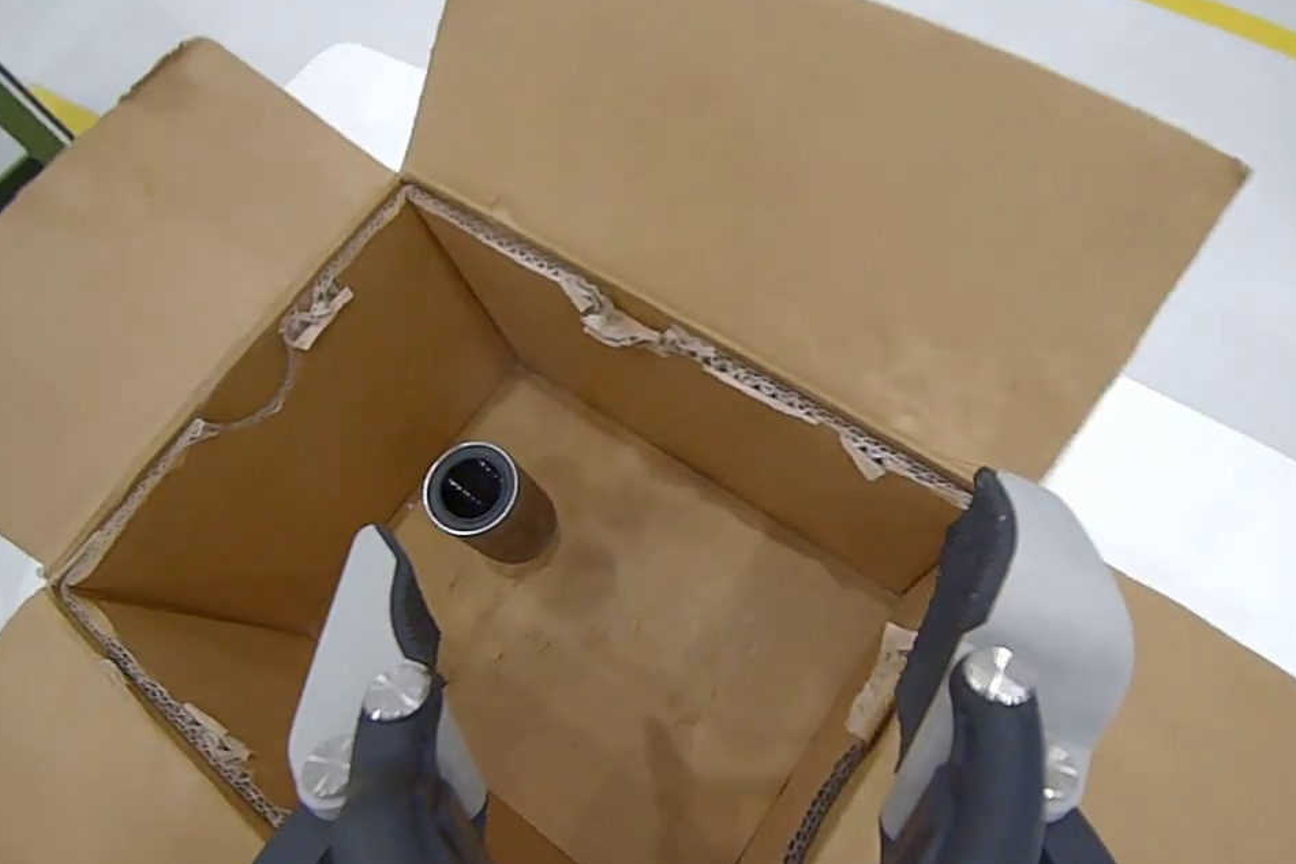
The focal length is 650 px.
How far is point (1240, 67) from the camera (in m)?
1.221
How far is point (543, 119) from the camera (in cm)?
25.8
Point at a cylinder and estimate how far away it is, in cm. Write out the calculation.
Position in the image: (480, 489)
Edges: (440, 457), (538, 556)
Size in pixels = √((538 - 440)² + (556 - 457)²) = 139 px
True size ≈ 7.6 cm
Depth = focal length × true size / size in pixels = 650 × 7.6 / 139 = 35.5 cm
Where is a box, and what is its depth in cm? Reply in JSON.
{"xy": [748, 249], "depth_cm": 23.5}
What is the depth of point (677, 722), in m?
0.356
